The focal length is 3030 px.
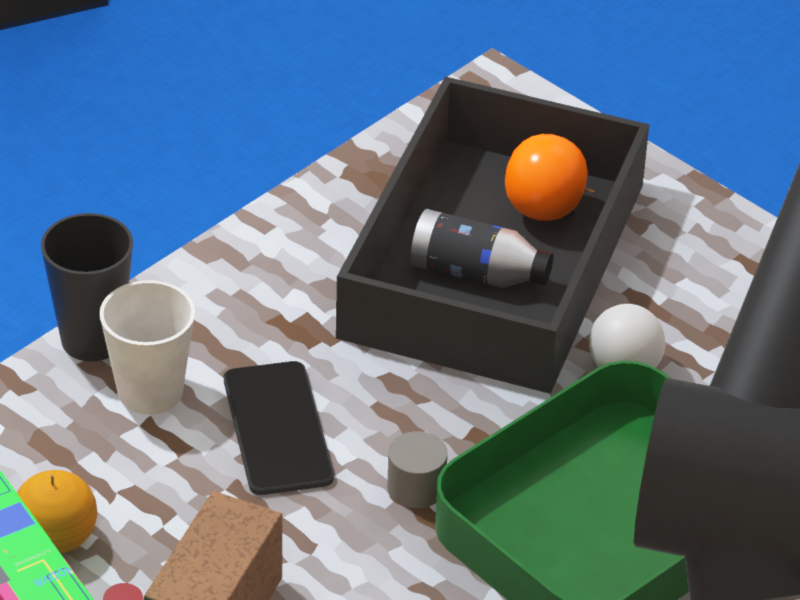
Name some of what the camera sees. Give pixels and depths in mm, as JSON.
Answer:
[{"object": "cylinder", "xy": [415, 468], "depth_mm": 2516}, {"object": "tray", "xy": [562, 496], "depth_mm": 2551}]

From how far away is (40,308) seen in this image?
160.69 inches

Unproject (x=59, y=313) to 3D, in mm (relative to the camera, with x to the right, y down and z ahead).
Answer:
(-296, 12, 2630)

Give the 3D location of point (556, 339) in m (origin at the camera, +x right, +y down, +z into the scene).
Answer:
(0.135, 0.034, 2.607)

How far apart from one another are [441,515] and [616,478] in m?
0.17

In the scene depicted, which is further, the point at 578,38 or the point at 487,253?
the point at 578,38

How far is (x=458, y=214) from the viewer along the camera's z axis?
281.4 cm

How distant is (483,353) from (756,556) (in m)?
0.87

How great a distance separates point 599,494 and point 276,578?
0.954ft

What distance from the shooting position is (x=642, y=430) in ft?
8.57

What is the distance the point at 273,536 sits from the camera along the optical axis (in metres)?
2.42

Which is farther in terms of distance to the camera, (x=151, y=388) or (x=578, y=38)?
(x=578, y=38)

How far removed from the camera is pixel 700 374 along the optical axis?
8.758ft

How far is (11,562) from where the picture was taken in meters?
2.25

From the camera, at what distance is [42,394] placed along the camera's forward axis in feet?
8.62

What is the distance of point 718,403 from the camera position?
1.80 meters

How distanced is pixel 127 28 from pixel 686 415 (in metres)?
2.84
